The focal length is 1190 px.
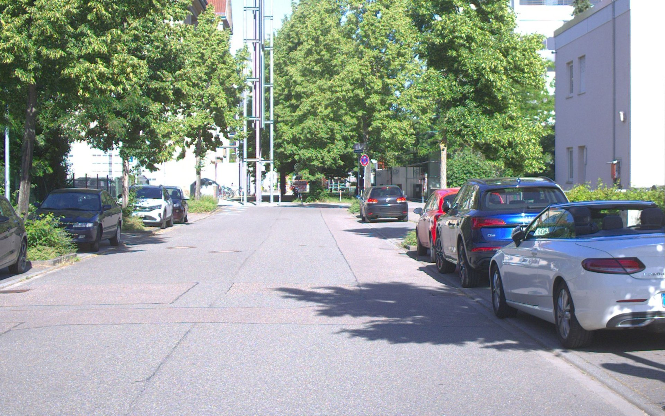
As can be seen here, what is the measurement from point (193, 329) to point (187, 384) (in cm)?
366

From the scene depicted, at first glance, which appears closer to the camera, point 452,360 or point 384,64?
point 452,360

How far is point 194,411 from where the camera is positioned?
27.0 feet

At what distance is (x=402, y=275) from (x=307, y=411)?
41.3 ft

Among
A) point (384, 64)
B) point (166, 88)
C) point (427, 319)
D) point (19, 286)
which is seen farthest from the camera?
point (384, 64)

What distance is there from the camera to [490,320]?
14.4m

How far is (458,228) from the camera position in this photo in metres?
19.5

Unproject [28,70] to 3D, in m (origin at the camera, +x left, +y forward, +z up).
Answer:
(5.39, 21.15, 2.36)

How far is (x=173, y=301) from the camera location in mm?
16149

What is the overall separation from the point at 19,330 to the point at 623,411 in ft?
23.3

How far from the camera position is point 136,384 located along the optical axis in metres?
9.34

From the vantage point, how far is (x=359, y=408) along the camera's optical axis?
27.8 feet

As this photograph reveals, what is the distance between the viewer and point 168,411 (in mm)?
8197

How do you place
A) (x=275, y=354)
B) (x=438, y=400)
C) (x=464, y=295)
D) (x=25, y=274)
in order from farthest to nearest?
(x=25, y=274) > (x=464, y=295) > (x=275, y=354) > (x=438, y=400)

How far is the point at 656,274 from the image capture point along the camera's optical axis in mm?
10424

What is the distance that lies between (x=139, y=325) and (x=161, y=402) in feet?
16.3

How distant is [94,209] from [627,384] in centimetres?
2010

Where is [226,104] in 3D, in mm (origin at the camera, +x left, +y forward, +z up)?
(5345, 61162, 5078)

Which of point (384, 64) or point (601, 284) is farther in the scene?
point (384, 64)

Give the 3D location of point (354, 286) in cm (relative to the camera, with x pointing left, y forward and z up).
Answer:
(-38, 1886, -131)

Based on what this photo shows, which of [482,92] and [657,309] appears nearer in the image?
[657,309]

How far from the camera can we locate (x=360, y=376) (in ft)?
32.4

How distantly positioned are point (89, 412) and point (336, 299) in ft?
28.3
